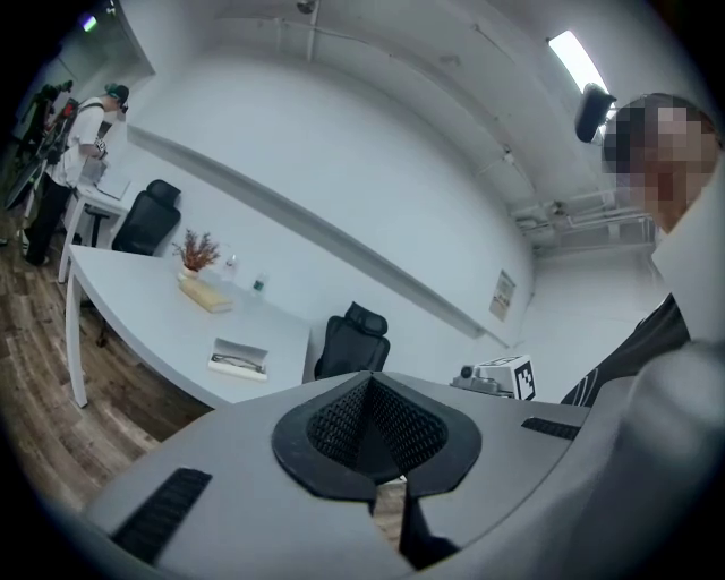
**Compared with the case @ [238, 359], is the spot at [452, 167] closer to the camera?
1: Yes
2: No**
2: No

**dist the spot at [452, 167] to the case @ [238, 359]?
1: 316 cm
2: 221 cm**
2: 221 cm

**Compare the depth of the spot at [377, 411] and the spot at [267, 281]; which is closer to the camera?
1: the spot at [267, 281]
2: the spot at [377, 411]**
2: the spot at [377, 411]

**Could you check if the spot at [370, 197] is closer to the camera than 56 cm?
1: No
2: Yes**
1: No

**Need depth of the spot at [244, 196] from the camera.
1: 153 cm
2: 108 cm**
2: 108 cm

**Tell me the distance from the viewpoint to the spot at [289, 216].
1: 56 cm
2: 120 cm**
2: 120 cm

**How far into the scene is the spot at [281, 259], counting from the camera?
1: 60 cm
2: 119 cm
3: 85 cm**
2: 119 cm

